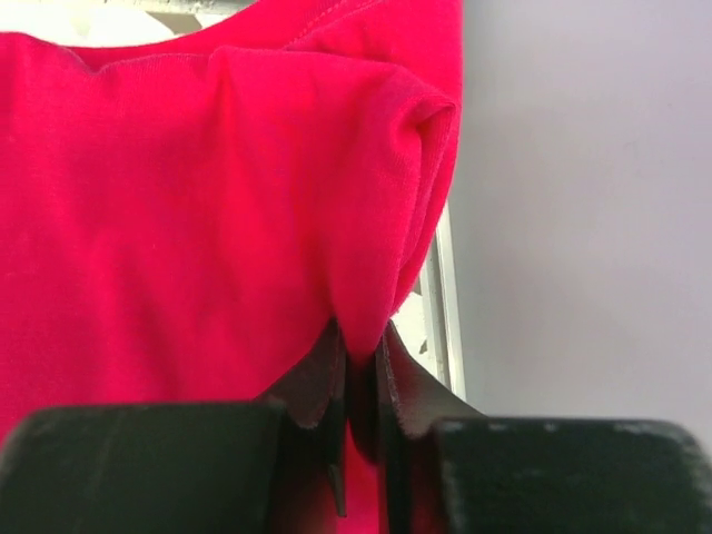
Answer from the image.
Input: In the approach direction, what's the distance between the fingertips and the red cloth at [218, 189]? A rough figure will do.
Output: About 0.03 m, forward only.
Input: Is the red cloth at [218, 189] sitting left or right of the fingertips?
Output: It's left for the red cloth at [218, 189].
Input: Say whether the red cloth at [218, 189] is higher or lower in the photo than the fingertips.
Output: The red cloth at [218, 189] is higher in the photo.
